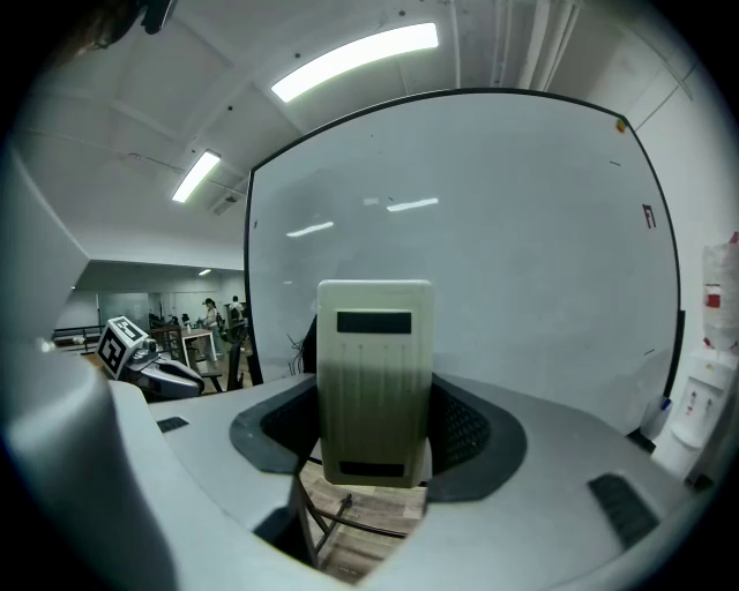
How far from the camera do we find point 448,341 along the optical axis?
0.277m

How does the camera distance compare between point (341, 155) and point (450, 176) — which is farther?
point (341, 155)

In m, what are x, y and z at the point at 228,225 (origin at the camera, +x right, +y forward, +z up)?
(-3.500, 3.397, 1.607)

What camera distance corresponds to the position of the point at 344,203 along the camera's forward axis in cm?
33.6

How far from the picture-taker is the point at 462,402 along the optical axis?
0.057 metres

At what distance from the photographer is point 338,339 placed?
7.9 centimetres

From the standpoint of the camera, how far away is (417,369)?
0.075m

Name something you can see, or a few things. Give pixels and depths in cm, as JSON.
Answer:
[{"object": "pale eraser", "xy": [374, 381], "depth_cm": 7.6}]

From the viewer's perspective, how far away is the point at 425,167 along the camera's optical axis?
28.3 cm

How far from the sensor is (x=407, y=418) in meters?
0.074

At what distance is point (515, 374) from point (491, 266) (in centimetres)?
19.8

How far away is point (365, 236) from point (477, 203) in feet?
0.696

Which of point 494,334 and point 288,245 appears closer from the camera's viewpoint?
point 494,334

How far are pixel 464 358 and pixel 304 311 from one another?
33.4cm

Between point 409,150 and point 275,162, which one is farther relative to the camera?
point 275,162

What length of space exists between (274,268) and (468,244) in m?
0.428

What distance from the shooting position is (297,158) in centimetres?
37.9

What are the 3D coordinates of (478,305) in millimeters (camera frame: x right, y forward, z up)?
(178, 262, -23)
